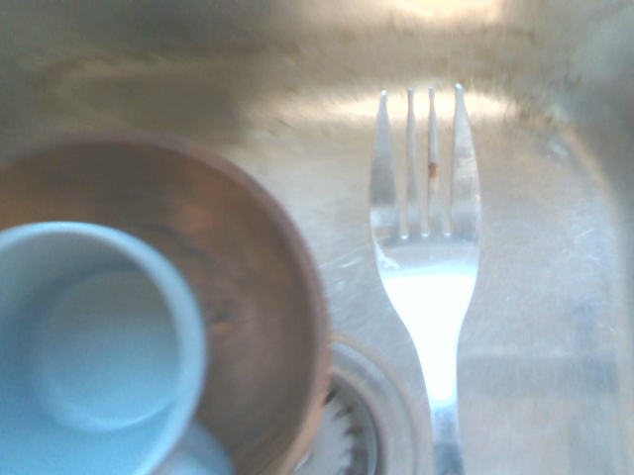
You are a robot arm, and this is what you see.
So how far away from us is the surface at (263,84) in this picture, in centimeters? Just the number.
31.4
Distance of the surface at (264,110) from the lens, in centimeters? Just the number.
31.2
The surface at (344,70) closer than 15 cm to the lens? Return a boolean.
False
I want to know how far the surface at (350,83) is from the camera. Answer in centimeters. Just the number.
31.2
Estimate how far from the lens the surface at (413,80) is. Answer in centimeters. Just the number.
31.0
Could you estimate how far the surface at (340,67) is from the camera, in centimeters? Just the number.
31.2
Depth of the surface at (333,73) from the viewer, in centimeters? Just the number.
31.3
If you measured straight from the surface at (350,83) to the surface at (344,70) with a ruler, what would you get, in centimeters? Just the number.
0.7
